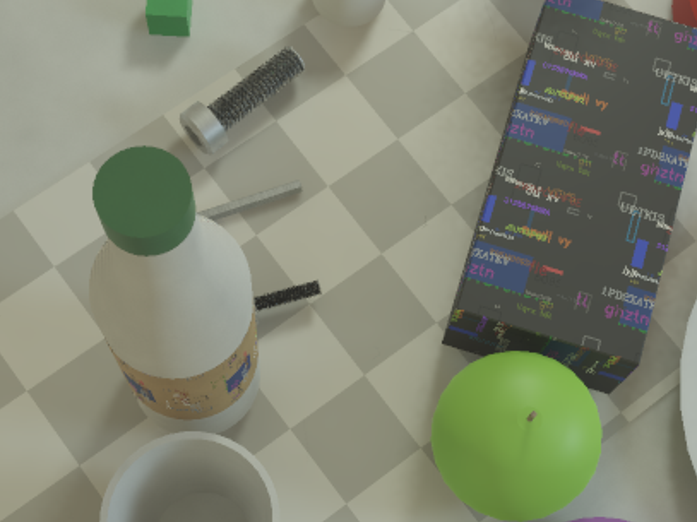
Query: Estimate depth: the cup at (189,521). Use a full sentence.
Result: The camera sees the cup at (189,521) at a depth of 58.8 centimeters.
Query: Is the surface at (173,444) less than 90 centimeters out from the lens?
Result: Yes
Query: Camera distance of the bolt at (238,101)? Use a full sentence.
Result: In this image, the depth of the bolt at (238,101) is roughly 64.1 centimeters.
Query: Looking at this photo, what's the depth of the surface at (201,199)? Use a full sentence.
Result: From the viewpoint of this photo, the surface at (201,199) is 64.3 centimeters away.
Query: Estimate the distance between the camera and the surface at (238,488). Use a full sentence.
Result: Along the camera's viewing axis, the surface at (238,488) is 56.7 centimeters out.
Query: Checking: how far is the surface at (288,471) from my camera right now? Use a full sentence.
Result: The camera sees the surface at (288,471) at a depth of 60.1 centimeters.
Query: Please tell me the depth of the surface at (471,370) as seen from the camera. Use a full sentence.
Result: The distance from the camera to the surface at (471,370) is 56.6 centimeters.
